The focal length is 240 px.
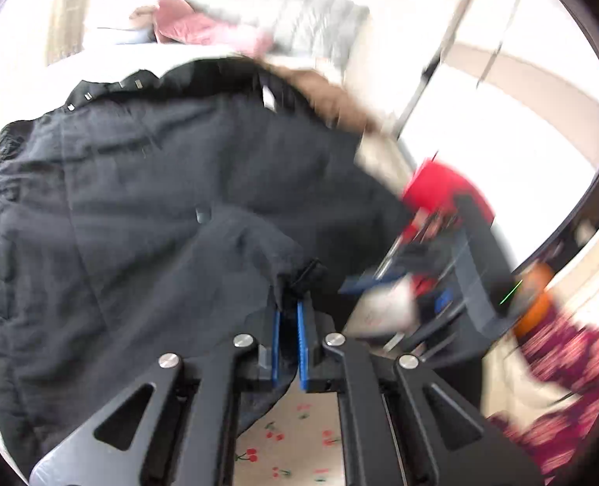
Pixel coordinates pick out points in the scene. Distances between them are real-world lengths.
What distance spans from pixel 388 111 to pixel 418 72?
18.59 inches

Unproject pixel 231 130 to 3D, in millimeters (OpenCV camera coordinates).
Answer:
(-126, -211, 402)

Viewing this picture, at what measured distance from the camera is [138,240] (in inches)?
8.28

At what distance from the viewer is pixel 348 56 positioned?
1.345 metres

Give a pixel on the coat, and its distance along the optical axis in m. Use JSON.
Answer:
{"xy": [141, 207], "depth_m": 0.243}

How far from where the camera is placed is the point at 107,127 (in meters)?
0.295

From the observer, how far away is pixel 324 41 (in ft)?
4.143

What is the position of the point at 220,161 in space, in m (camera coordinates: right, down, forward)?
(-0.123, -0.127, 0.344)

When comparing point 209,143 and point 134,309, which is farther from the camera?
point 209,143

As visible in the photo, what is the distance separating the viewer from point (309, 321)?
3.69 inches

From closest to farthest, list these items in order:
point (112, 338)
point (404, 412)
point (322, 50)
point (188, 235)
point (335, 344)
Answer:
point (404, 412), point (335, 344), point (112, 338), point (188, 235), point (322, 50)

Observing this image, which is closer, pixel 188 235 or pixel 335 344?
pixel 335 344

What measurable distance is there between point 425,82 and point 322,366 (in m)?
2.179

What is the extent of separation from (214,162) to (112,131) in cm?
21.6

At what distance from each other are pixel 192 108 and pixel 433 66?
6.503 feet

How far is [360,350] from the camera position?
0.074m

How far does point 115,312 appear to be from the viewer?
6.36 inches

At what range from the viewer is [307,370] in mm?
71
